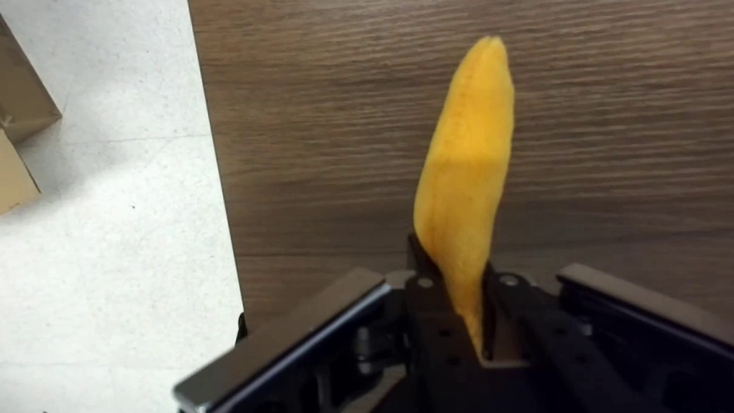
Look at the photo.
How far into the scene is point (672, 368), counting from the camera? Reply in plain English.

I'd say 4in.

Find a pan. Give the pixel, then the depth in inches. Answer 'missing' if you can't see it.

missing

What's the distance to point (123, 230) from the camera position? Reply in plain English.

Looks like 43in.

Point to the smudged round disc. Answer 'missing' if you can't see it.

missing

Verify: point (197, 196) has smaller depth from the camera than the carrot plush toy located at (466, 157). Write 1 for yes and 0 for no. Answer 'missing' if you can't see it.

0

